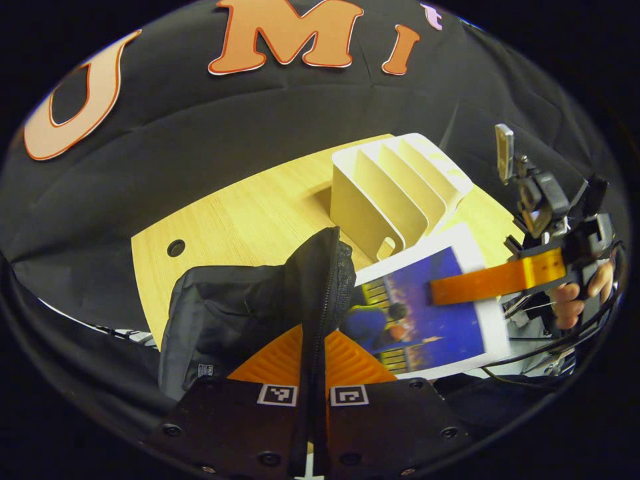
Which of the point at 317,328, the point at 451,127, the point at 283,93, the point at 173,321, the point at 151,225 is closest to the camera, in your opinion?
the point at 317,328

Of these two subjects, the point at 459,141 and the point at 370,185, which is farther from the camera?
the point at 459,141

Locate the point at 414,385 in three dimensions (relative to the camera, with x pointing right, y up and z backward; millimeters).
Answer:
(40, -67, -62)

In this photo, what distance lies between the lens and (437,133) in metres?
0.711

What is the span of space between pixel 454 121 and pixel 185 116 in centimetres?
94.5

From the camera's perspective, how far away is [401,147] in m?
0.484

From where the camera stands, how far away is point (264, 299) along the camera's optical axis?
333 millimetres

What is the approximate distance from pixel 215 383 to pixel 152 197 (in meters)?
0.578

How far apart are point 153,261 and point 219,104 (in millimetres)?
467

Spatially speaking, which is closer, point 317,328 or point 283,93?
point 317,328

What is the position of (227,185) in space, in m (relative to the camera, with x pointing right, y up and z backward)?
(-0.277, 0.189, -0.584)

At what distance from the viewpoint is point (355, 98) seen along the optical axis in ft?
1.750

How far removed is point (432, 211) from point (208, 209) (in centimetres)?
57.8

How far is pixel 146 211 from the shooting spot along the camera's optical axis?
0.445 m

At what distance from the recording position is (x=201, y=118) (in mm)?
341

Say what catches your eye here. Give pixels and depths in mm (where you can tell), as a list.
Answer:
- blue picture cover (429, 320)
- black schoolbag (228, 313): 326 mm
- white bookshelf (389, 193): 415 mm
- wooden table (242, 213): 536 mm

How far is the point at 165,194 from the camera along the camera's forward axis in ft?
1.482

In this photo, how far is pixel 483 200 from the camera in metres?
0.597
